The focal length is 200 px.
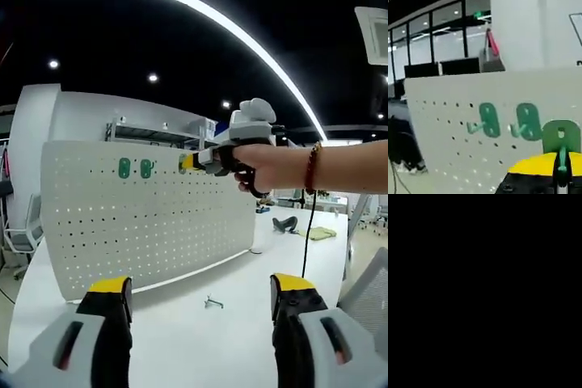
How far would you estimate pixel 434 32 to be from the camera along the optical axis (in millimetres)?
4372

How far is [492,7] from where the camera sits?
258.9 cm

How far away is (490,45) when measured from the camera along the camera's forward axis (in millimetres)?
2591

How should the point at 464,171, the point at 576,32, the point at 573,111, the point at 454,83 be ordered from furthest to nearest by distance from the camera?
the point at 576,32 > the point at 464,171 > the point at 454,83 > the point at 573,111

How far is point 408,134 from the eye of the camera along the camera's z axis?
2.337m

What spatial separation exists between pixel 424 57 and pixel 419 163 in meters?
2.994

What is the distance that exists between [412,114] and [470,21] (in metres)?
3.653

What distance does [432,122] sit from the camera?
1.047 ft

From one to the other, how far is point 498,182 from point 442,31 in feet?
14.161

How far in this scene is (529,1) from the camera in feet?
7.437

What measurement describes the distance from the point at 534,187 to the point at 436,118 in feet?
0.833

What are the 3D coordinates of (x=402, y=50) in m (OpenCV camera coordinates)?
(-2.444, -1.125, 5.251)

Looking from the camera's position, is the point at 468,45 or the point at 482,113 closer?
the point at 482,113

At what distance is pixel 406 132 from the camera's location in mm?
2329

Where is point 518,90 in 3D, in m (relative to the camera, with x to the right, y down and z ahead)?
(0.036, -0.007, 0.210)

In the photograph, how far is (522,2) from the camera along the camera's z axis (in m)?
2.319

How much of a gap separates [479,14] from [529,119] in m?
3.594

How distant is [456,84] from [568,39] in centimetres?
248.3

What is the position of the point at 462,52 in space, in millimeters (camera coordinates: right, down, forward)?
(-480, -872, 3958)

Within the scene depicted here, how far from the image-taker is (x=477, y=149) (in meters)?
0.273

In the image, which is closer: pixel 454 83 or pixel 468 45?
pixel 454 83

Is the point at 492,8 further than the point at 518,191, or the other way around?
the point at 492,8

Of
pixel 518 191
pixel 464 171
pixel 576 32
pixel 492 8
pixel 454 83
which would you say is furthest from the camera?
pixel 492 8
